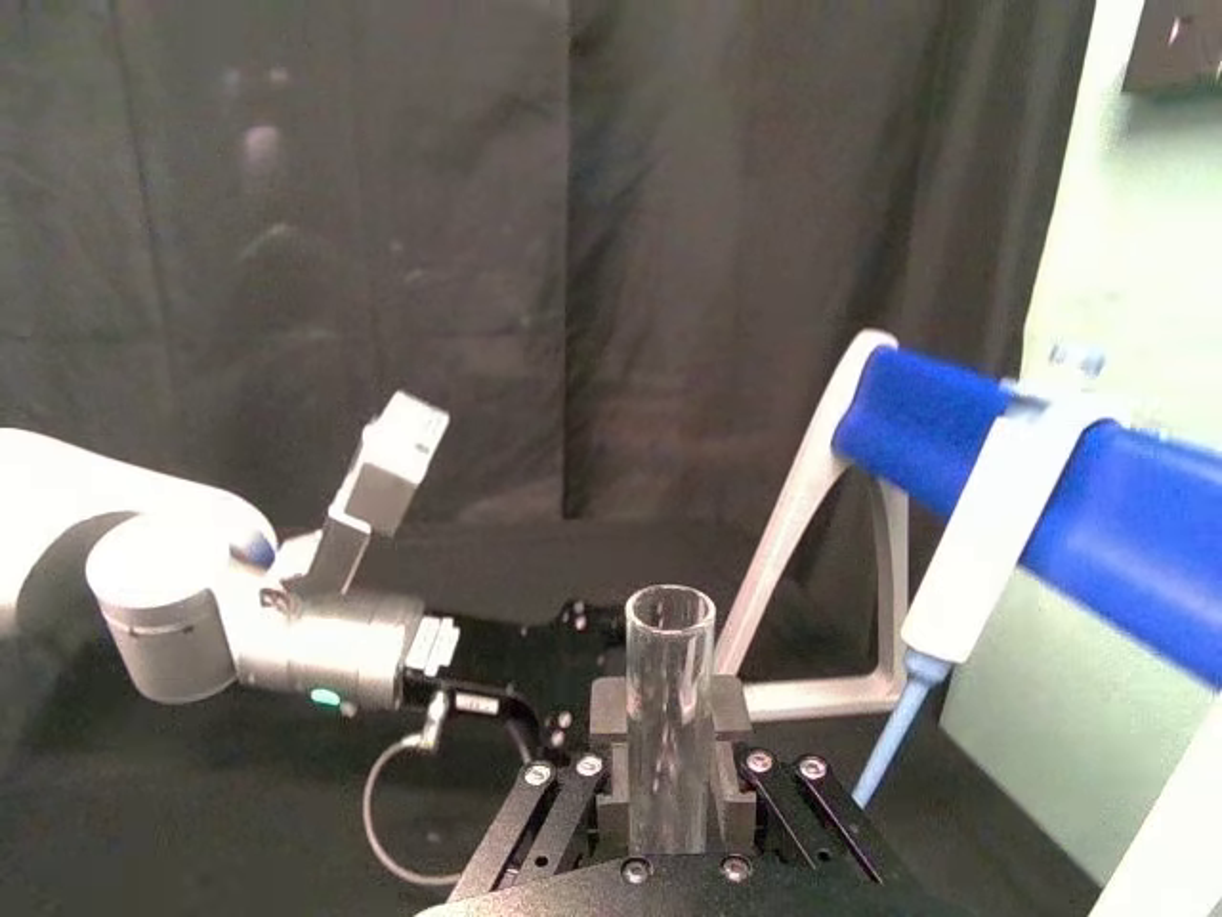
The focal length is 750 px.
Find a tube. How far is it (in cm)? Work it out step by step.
Position in the image: (669, 616)
Edges: (629, 720), (711, 720)
Apparent size = 711 - 629 = 82 px
Real size: about 1.5 cm
Distance from the camera = focal length * real size / apparent size = 750 * 1.5 / 82 = 13.7 cm
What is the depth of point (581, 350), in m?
0.79
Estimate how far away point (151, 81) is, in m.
0.62
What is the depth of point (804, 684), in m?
0.56
